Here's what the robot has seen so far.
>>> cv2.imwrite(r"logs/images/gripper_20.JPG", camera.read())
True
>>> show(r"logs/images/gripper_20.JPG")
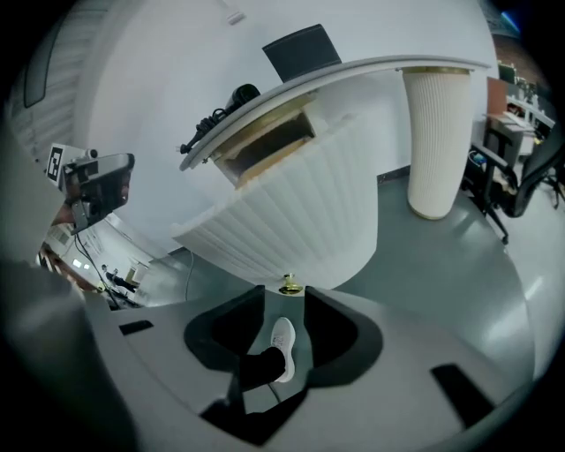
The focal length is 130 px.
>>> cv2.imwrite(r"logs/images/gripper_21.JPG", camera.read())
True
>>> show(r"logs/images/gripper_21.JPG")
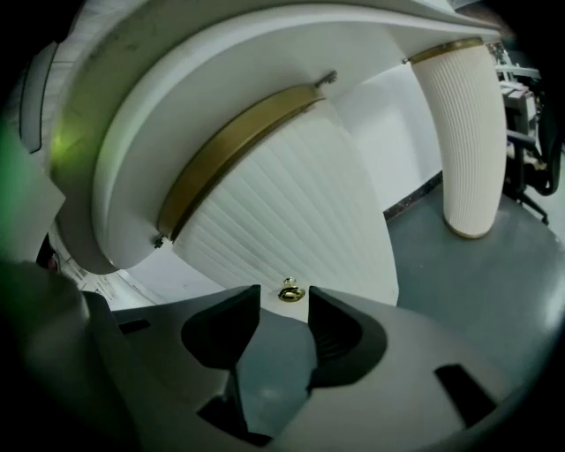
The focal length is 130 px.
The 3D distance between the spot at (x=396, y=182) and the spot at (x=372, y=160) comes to 196 millimetres.
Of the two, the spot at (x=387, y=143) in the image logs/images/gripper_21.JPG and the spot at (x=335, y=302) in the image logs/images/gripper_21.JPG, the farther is the spot at (x=387, y=143) in the image logs/images/gripper_21.JPG.
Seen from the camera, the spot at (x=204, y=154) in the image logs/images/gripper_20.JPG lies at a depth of 234 millimetres.
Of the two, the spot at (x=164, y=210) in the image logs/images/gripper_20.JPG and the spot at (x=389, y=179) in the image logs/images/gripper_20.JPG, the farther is the spot at (x=164, y=210) in the image logs/images/gripper_20.JPG.
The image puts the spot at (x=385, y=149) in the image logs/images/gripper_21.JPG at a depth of 456 millimetres.
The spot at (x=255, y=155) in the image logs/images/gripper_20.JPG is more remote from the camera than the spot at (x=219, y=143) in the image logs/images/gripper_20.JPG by 142 millimetres.
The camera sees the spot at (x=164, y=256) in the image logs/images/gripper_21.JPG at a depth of 962 millimetres.
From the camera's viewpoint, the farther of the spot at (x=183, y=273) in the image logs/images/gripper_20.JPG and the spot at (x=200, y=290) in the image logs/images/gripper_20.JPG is the spot at (x=183, y=273) in the image logs/images/gripper_20.JPG.
